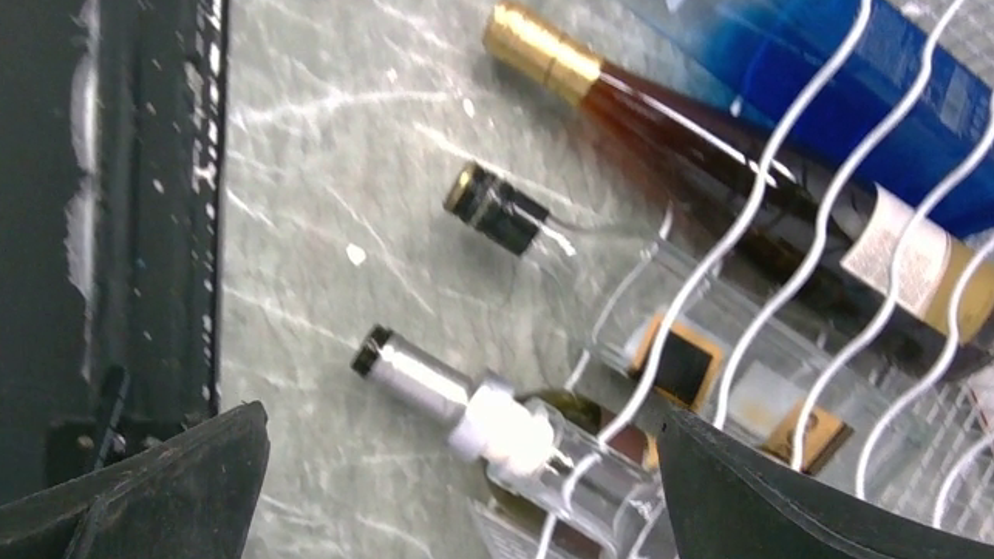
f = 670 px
Reading the photo row by row from the top, which of the wine bottle located at (696, 147) or the racked blue bottle located at (756, 23) would you reach first?

the racked blue bottle

If this photo were printed on thin paper, held up to a light and viewed from the back, on which side would the racked blue bottle located at (756, 23) be: left or right?

left

Pulling a string tight with the racked blue bottle located at (756, 23) as the anchor and the gold cap located at (527, 44) as the far end, which way does it stretch in the image, left or right?

left

If a printed copy of the photo were rotated by 180 degrees once, where would the wine bottle located at (696, 147) be, left or right?

left

On which side should I place a label so it sits over the wine bottle located at (696, 147), left or right?

right

